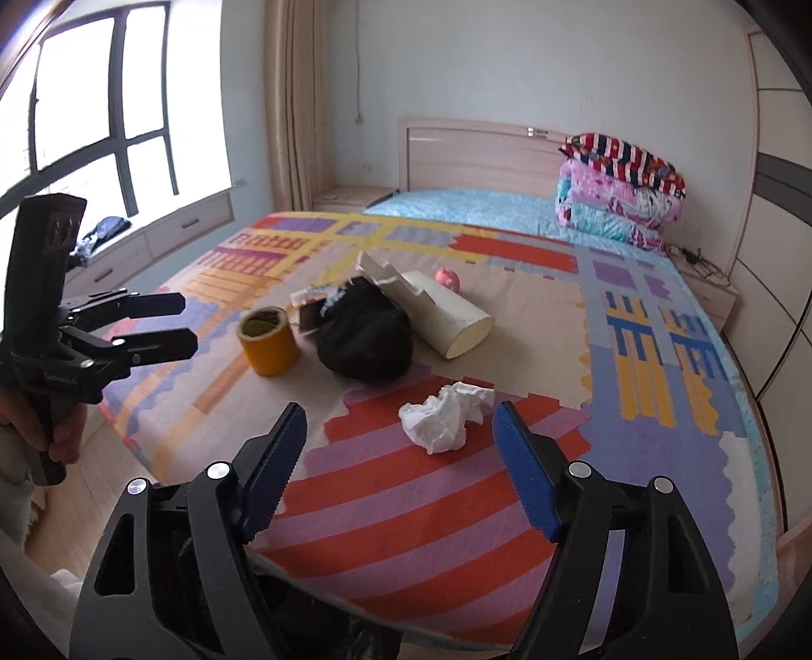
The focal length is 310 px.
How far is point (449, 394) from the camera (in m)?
0.18
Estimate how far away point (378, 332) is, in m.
0.20
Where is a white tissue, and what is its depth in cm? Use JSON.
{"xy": [432, 425], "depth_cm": 17.8}
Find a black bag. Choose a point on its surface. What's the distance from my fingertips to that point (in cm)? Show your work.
Where the fingertips would meet: at (407, 417), depth ≈ 12.9 cm
Black bag: at (365, 335), depth ≈ 20.7 cm
Ahead = object depth − fingertip depth = 20.7 − 12.9 = 7.8 cm
Right of the fingertips ≈ -2.8 cm
Down from the fingertips ≈ -3.4 cm
Total distance = √(ahead² + right² + down²) = √(7.8² + (-2.8)² + (-3.4)²) = 9.0 cm
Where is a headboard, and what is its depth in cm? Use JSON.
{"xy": [441, 152], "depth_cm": 176.8}
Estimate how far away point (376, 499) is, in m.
0.17
